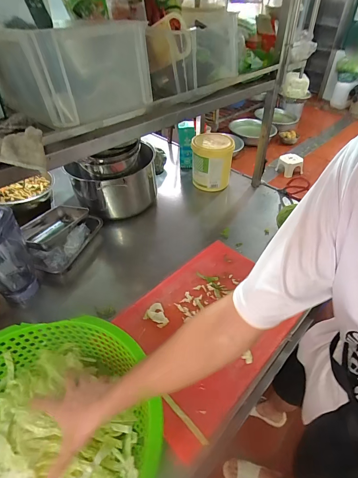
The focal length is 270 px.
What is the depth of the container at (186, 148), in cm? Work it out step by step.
Edge pixels: (186, 120), (189, 169)
Real size: about 24.5 cm
Size in the image = sqrt((189 - 186)^2 + (169 - 120)^2) = 49 px
Distance = focal length * real size / size in the image = 270 * 24.5 / 49 = 135.0 cm
